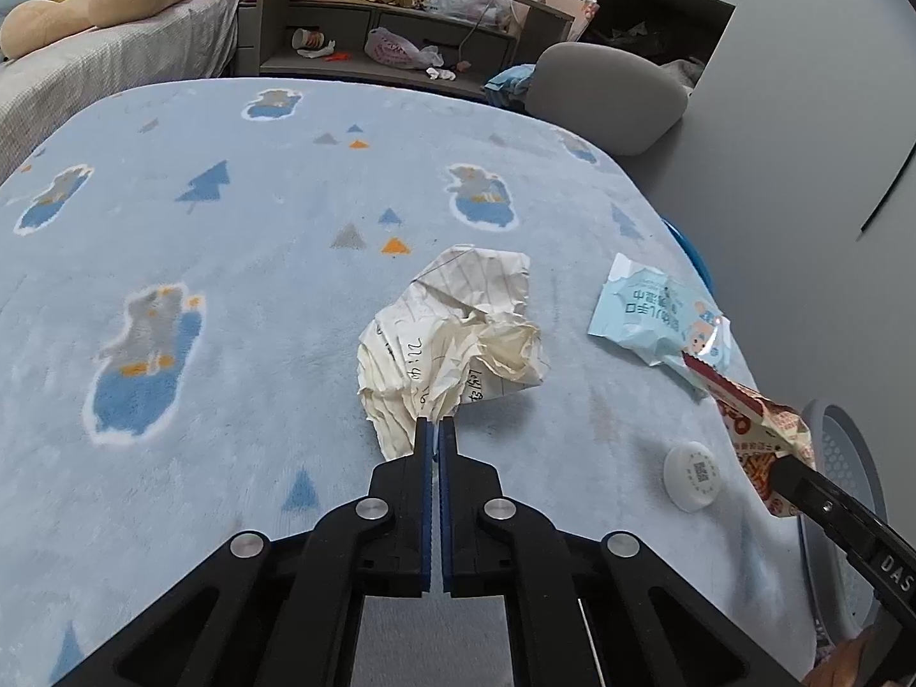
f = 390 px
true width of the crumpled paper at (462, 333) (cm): 7.4
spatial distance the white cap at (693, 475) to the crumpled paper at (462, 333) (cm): 14.7
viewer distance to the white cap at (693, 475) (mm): 163
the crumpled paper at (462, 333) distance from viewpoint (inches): 5.6
